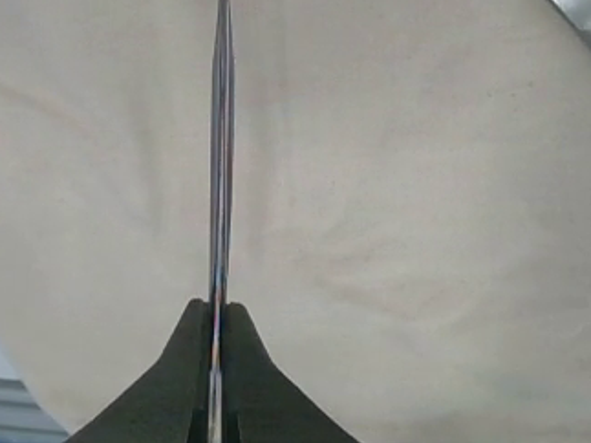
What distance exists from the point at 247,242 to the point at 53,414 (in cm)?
17.6

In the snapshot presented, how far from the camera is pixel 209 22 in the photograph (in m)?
0.160

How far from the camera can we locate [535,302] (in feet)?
0.754

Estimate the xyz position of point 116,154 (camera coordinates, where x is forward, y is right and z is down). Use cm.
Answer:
(19.6, -5.0, -1.9)

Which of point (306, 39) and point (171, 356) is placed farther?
point (306, 39)

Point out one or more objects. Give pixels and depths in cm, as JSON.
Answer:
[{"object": "thin steel instrument", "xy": [220, 132], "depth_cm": 18.6}]

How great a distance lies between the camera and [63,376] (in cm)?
30.2

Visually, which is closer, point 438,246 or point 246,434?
point 246,434

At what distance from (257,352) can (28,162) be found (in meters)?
0.123

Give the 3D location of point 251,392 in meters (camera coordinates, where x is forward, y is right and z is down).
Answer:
(0.093, -0.006, 0.022)

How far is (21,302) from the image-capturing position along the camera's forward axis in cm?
26.2

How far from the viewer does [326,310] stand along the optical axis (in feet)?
0.802

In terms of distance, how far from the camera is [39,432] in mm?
364

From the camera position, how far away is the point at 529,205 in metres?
0.196

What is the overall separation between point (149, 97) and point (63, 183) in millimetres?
47

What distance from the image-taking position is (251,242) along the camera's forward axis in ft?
0.720

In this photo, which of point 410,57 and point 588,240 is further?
point 588,240

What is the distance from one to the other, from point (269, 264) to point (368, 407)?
9.9 cm
